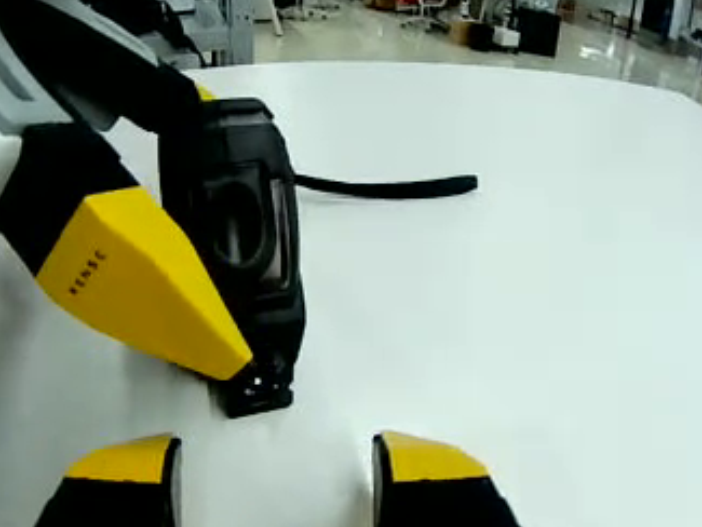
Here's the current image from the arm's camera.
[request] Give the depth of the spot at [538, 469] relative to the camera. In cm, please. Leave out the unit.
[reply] 14.5
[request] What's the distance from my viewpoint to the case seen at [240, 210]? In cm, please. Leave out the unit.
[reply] 13.4
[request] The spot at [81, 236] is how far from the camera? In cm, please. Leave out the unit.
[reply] 7.6
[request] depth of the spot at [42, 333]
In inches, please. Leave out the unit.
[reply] 6.5
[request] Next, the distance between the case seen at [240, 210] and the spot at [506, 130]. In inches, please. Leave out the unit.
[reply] 13.1
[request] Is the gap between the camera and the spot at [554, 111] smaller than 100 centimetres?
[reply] yes
